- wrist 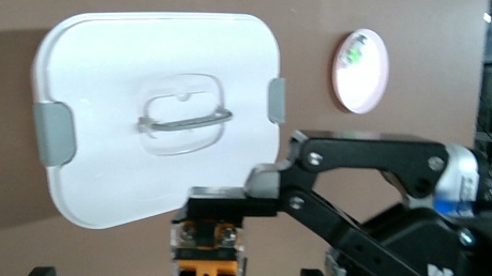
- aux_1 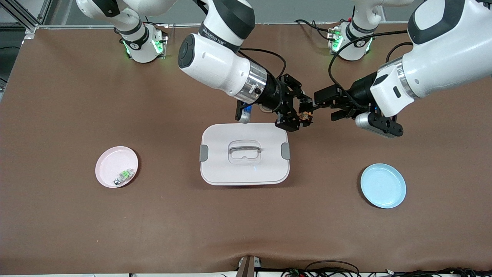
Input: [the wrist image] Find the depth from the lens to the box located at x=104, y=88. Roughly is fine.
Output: Estimated at 45 cm.
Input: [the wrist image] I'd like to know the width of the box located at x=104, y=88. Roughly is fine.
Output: 24 cm
